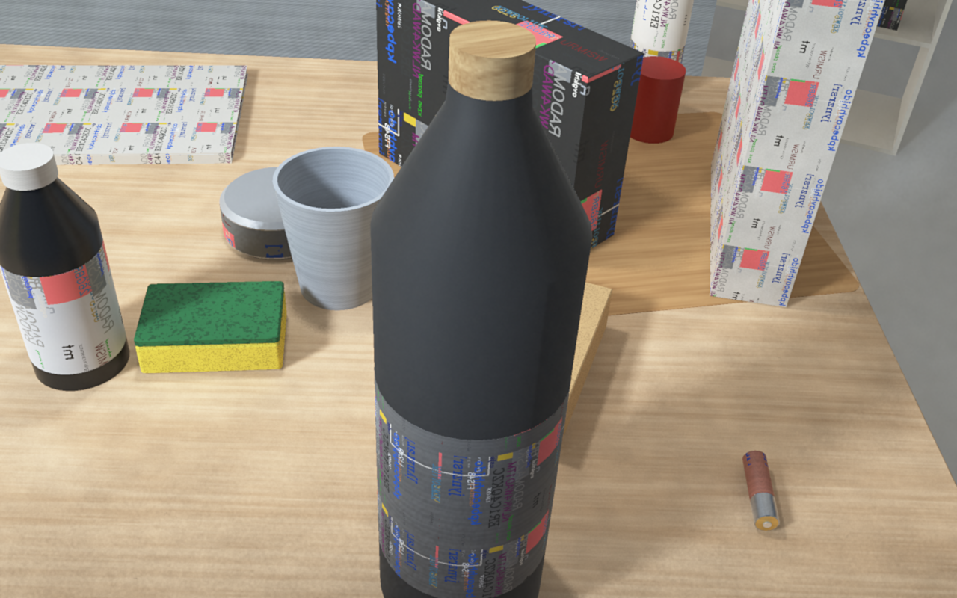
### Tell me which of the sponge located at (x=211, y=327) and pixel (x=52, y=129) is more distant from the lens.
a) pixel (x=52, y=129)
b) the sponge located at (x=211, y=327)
a

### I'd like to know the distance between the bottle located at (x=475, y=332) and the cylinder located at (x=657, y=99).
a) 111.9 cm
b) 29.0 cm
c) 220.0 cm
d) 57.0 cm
d

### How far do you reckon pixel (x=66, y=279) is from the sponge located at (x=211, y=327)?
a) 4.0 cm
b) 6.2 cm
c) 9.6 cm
c

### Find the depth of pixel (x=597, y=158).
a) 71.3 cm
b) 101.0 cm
a

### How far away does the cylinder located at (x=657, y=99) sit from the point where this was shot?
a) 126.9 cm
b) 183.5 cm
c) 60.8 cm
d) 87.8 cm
d

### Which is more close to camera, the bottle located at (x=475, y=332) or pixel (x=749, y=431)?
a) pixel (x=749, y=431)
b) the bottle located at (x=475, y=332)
b

